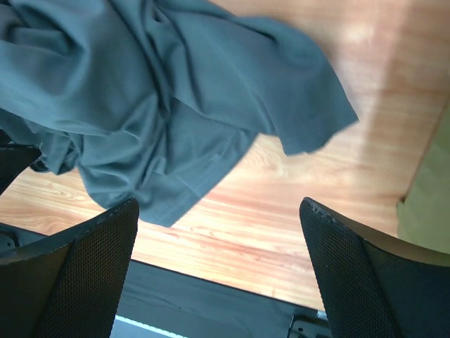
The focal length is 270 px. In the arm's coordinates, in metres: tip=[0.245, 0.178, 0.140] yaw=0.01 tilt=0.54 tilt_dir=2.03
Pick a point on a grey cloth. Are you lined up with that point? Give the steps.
Grey cloth: pixel (149, 95)
Spot straight below the gripper: (254, 142)
Gap right in the image ≈ -0.083 m
Gap up in the image ≈ 0.047 m
Image right, in the arm's axes = (cos(yaw), sin(yaw)) = (cos(0.01), sin(0.01)) = (1.000, 0.010)
Image up, in the arm's axes = (-sin(yaw), cos(yaw)) = (-0.010, 1.000)
Move = gap right · image right + gap up · image up = -0.083 · (1.000, 0.010) + 0.047 · (-0.010, 1.000) = (-0.083, 0.046) m
New position = tip + move = (0.245, 0.178) + (-0.083, 0.046) = (0.162, 0.224) m
Length of the move = √((-0.083)² + 0.046²) = 0.095 m
Lined up (within 0.02 m)? 0.095 ≥ 0.02, so no
